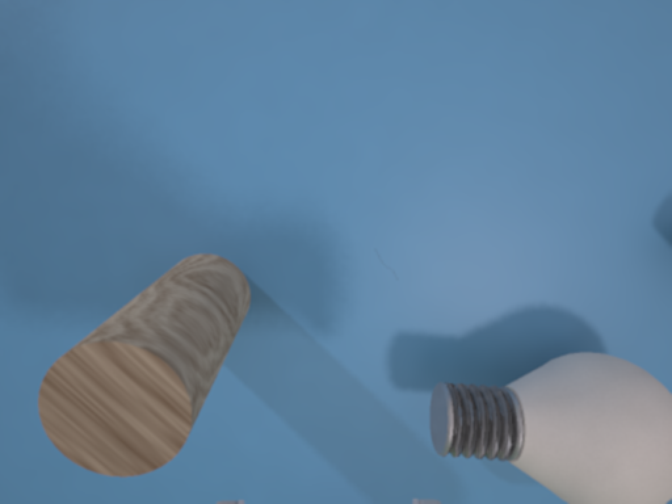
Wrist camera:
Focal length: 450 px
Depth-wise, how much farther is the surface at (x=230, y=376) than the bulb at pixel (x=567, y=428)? 4.1 centimeters
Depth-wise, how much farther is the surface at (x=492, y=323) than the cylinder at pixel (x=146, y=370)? 8.6 centimeters
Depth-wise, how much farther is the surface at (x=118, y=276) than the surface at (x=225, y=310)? 3.4 centimeters
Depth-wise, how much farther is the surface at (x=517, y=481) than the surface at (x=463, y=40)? 4.3 centimeters
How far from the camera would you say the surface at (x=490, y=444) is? 15.6 centimeters
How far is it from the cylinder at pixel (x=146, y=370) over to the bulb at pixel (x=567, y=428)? 13.0 centimeters
